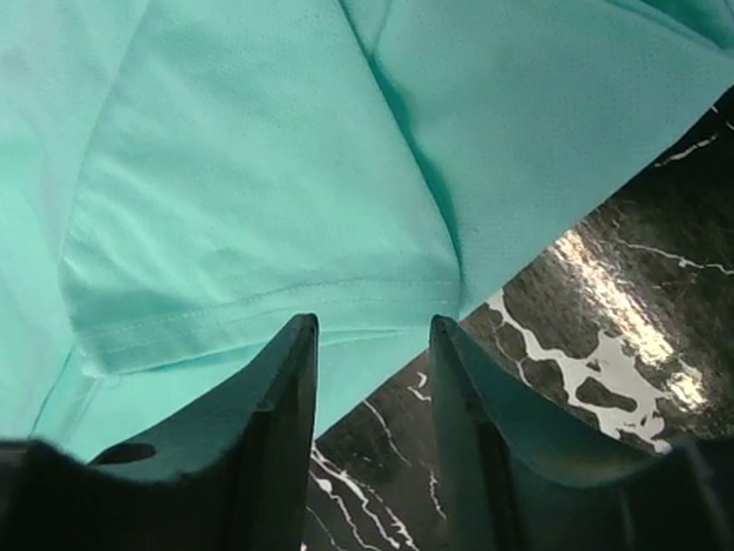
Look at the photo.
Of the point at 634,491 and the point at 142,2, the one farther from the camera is the point at 142,2.
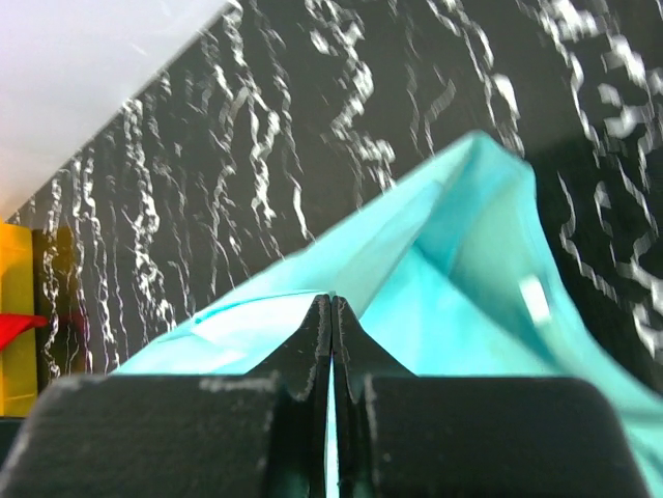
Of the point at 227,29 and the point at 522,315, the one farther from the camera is the point at 227,29.
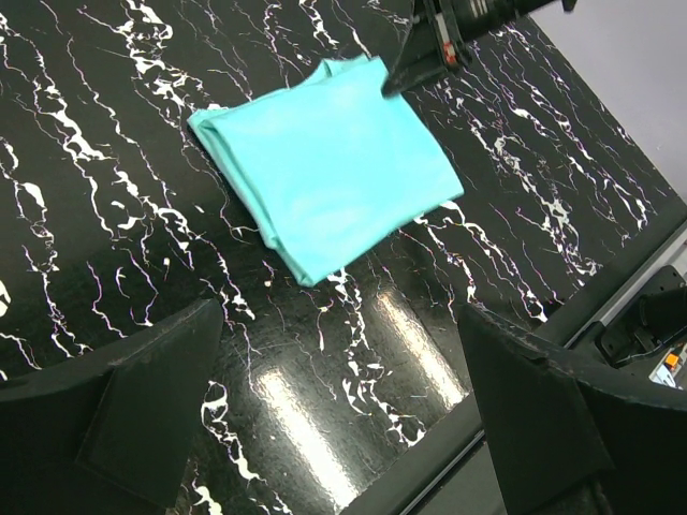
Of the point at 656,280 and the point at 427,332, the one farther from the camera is the point at 656,280.
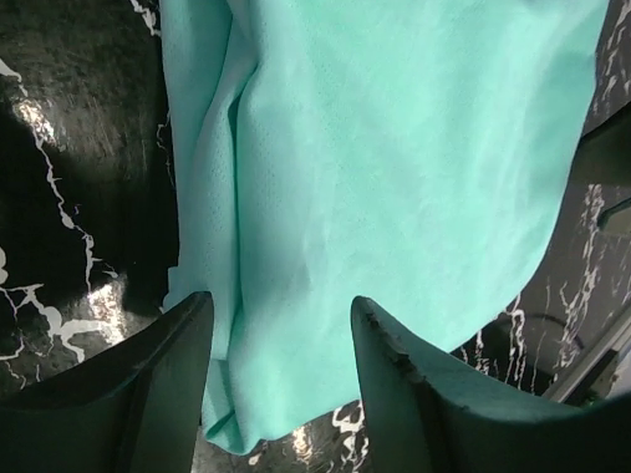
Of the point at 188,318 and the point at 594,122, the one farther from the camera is the point at 594,122.
